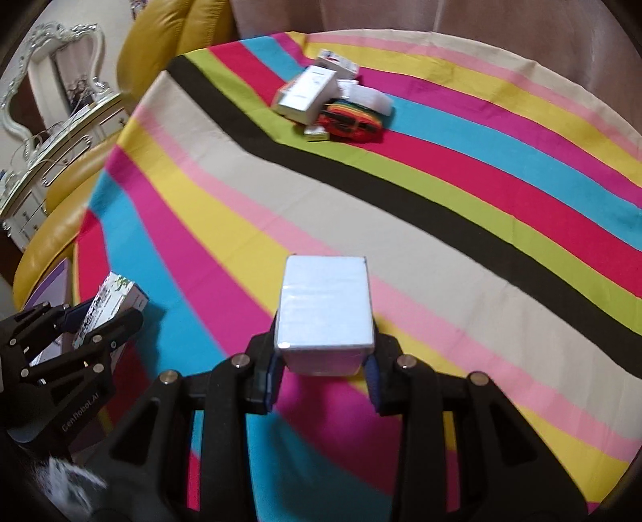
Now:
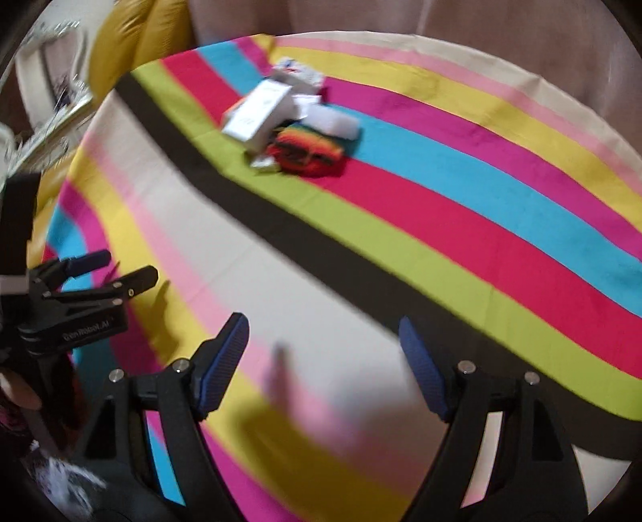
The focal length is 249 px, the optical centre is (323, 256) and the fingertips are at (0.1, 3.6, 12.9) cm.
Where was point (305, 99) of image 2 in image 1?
[346, 83]
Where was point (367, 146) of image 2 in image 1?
[399, 121]
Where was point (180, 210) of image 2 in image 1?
[242, 168]
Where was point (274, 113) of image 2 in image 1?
[323, 91]
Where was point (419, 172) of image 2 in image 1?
[444, 139]
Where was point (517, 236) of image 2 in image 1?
[528, 184]
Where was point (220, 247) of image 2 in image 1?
[287, 190]
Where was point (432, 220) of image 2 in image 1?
[459, 171]
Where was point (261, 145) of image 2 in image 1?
[312, 118]
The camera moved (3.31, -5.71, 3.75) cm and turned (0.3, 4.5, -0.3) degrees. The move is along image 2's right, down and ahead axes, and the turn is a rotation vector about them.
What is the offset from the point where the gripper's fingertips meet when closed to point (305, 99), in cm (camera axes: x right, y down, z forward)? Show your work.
In image 1: (346, 83)
Lens distortion: too large to triangulate
Depth ≈ 25.2 cm
Right of the camera ≈ -2.1 cm
Down from the camera ≈ -18.6 cm
Offset = (right, down, depth) - fingertips = (-2.1, -18.6, 25.2) - (0.1, 3.6, 12.9) = (-2.2, -22.2, 12.3) cm
Between the fingers? no
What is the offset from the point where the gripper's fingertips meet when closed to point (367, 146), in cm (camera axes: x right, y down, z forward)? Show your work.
In image 1: (399, 121)
Lens distortion: too large to triangulate
Depth ≈ 27.0 cm
Right of the camera ≈ 5.1 cm
Down from the camera ≈ -13.0 cm
Offset = (right, down, depth) - fingertips = (5.1, -13.0, 27.0) - (0.1, 3.6, 12.9) = (5.0, -16.6, 14.1) cm
Between the fingers? no
